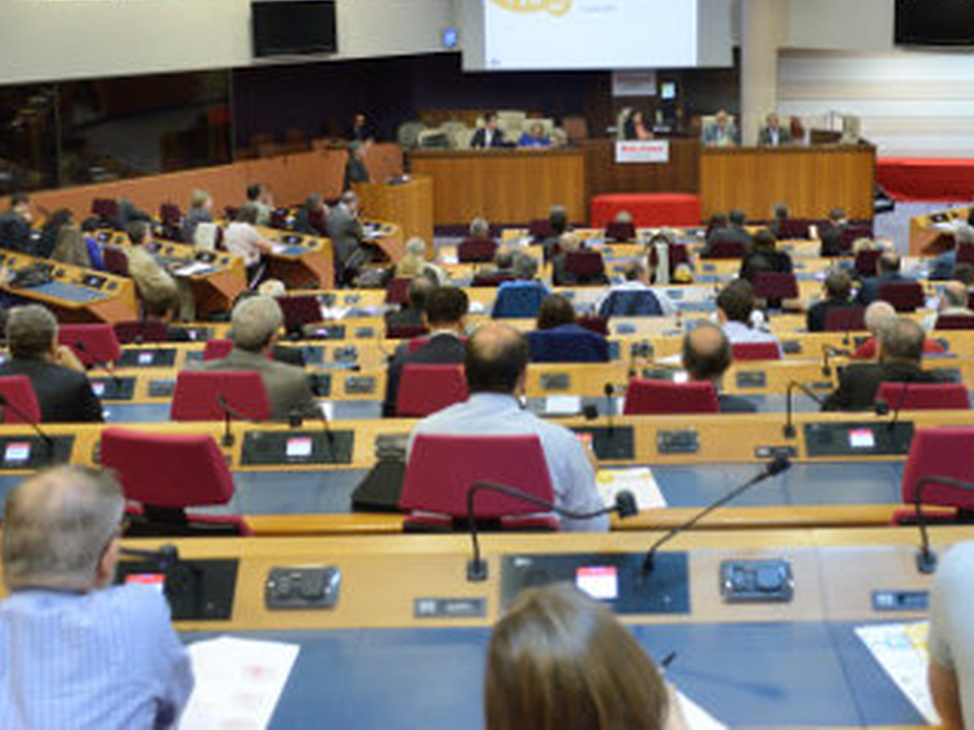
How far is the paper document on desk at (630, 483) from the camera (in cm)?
414.8
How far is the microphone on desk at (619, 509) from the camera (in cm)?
290.4
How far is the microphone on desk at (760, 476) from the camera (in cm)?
289.9
